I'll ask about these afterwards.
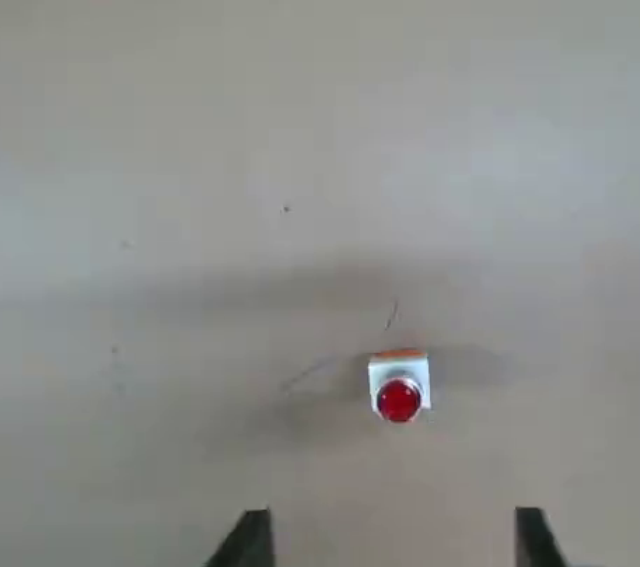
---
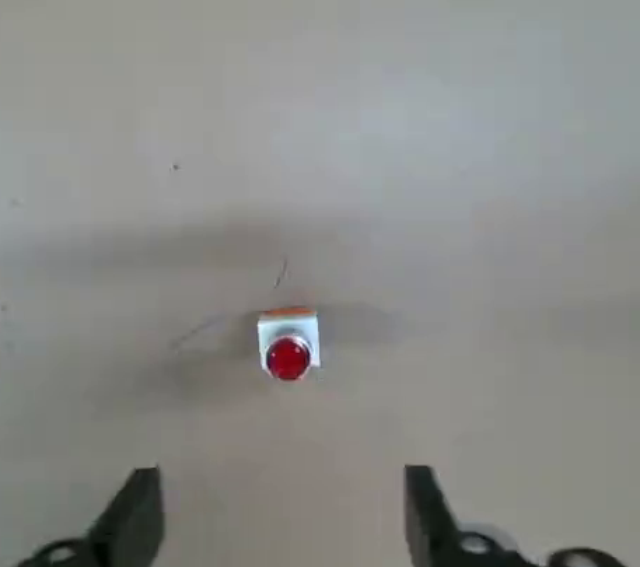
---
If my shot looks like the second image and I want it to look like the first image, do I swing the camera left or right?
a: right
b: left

b: left

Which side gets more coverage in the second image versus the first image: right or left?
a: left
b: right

b: right

